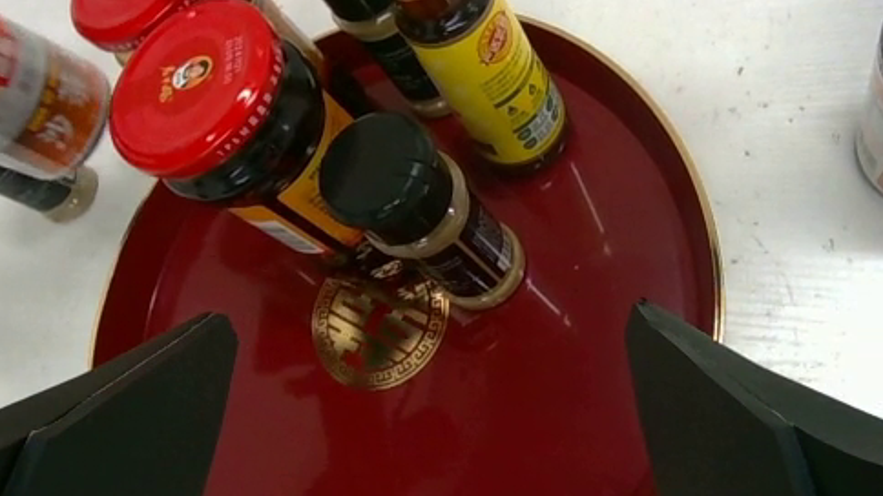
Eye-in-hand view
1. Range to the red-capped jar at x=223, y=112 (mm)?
It's roughly 220mm from the lens.
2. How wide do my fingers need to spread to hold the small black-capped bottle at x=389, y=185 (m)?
My estimate is 0.037m.
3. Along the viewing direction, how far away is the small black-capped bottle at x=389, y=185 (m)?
The small black-capped bottle at x=389, y=185 sits about 0.224m away.
